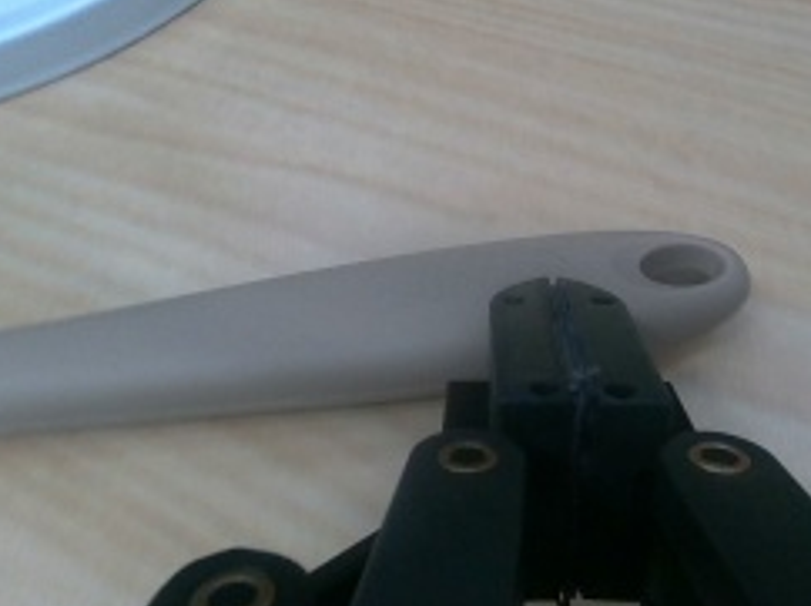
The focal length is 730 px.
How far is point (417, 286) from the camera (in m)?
0.100
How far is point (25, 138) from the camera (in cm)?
15.3
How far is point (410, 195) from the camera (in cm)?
14.3
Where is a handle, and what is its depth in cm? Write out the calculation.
Location: (273, 346)
Edge pixels: (246, 287), (265, 409)
Span in pixels = sqrt((265 - 246)^2 + (409 - 287)^2) = 123 px
Physical span: about 2.1 cm
Distance from the camera = focal length * physical span / span in pixels = 730 * 2.1 / 123 = 12.5 cm
